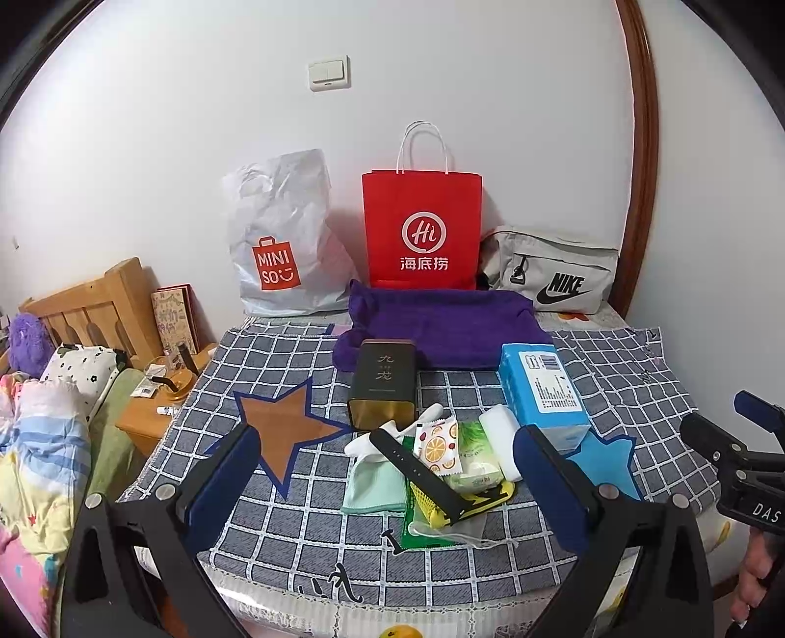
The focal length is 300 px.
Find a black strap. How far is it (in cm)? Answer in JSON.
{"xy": [417, 470], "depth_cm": 27.7}
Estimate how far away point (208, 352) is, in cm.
80.0
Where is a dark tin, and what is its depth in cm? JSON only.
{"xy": [385, 383], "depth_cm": 35.9}
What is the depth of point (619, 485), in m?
0.261
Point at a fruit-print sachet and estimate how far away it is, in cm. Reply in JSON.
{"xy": [434, 443], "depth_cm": 29.1}
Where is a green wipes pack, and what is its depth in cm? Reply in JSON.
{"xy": [473, 457], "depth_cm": 27.8}
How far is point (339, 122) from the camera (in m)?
0.528
